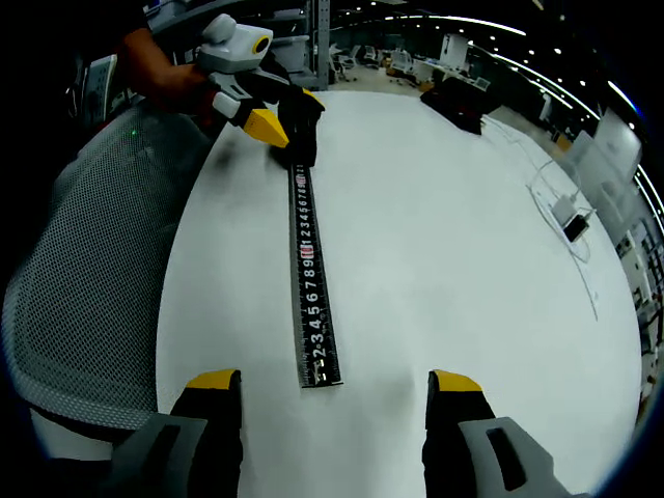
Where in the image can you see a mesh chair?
[94,292]

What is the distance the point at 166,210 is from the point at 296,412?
0.264 m

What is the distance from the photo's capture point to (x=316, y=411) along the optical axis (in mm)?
124

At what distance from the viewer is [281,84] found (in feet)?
0.685

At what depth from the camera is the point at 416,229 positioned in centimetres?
19.9

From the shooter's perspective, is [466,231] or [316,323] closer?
[316,323]

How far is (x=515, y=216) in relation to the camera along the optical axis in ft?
0.721

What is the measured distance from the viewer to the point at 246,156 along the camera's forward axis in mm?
261

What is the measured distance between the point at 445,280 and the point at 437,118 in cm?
39.3

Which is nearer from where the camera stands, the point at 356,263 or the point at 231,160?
the point at 356,263

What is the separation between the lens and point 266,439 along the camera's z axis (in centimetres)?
11.0

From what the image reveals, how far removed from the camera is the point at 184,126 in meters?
0.261

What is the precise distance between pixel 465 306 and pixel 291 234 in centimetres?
16.4

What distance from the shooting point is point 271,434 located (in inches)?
4.43

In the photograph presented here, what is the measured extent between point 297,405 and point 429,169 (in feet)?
0.960

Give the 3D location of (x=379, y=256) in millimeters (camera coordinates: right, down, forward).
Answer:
(38, -5, 184)

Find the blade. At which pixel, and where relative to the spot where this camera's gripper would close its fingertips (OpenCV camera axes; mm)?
[309,281], offset (-22, -48, 36)

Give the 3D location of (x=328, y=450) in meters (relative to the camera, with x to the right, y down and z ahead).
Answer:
(-0.004, 0.127, 0.109)

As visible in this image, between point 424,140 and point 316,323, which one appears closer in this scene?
point 316,323
